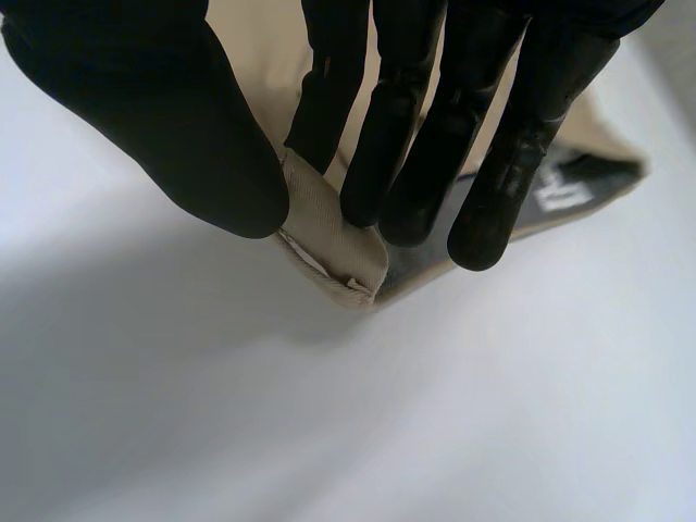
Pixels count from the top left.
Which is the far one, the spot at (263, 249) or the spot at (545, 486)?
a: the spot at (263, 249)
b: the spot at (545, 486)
b: the spot at (545, 486)
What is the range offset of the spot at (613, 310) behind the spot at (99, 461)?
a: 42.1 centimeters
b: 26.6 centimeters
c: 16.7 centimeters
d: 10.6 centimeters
c: 16.7 centimeters
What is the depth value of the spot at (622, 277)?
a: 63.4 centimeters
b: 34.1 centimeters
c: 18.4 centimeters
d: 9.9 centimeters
b: 34.1 centimeters
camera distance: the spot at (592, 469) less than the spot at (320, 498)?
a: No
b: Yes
a: No
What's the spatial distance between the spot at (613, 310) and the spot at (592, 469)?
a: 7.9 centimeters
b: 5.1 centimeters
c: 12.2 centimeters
c: 12.2 centimeters
